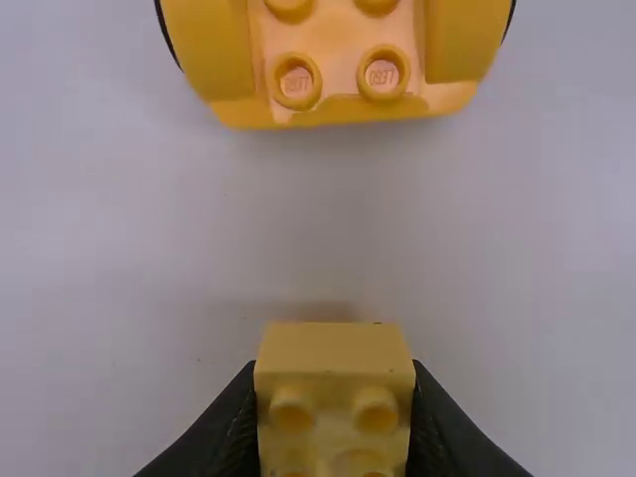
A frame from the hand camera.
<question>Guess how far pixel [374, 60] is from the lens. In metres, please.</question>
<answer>It's about 0.070 m away.</answer>
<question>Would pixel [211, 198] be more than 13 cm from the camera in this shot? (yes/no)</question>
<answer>no</answer>
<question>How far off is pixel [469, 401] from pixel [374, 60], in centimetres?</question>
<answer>Around 9.3 cm.</answer>
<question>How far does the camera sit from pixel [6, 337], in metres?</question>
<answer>About 0.110 m.</answer>
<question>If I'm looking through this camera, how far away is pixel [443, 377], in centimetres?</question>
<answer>Depth: 10.8 cm.</answer>
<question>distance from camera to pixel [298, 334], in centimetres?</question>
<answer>Pixel [298, 334] sits about 8.7 cm away.</answer>
